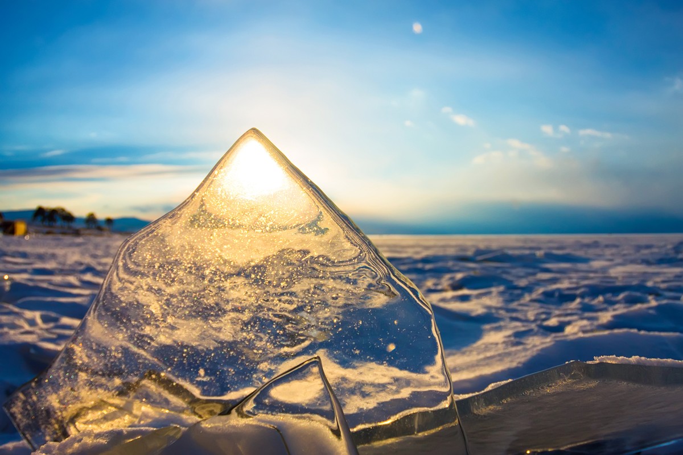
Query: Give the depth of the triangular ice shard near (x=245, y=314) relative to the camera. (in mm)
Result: 587mm
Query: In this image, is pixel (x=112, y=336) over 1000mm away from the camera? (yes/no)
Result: No
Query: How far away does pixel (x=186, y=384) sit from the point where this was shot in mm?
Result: 568mm
